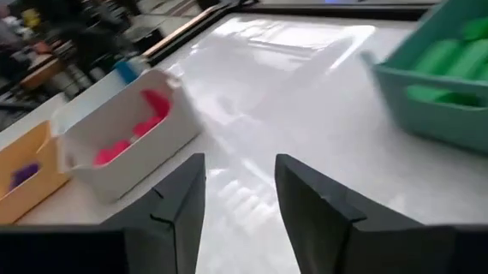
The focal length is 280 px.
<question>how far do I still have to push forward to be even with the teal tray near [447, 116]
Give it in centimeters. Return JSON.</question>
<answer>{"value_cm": 10.4}</answer>
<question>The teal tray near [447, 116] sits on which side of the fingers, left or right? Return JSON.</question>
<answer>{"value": "right"}</answer>
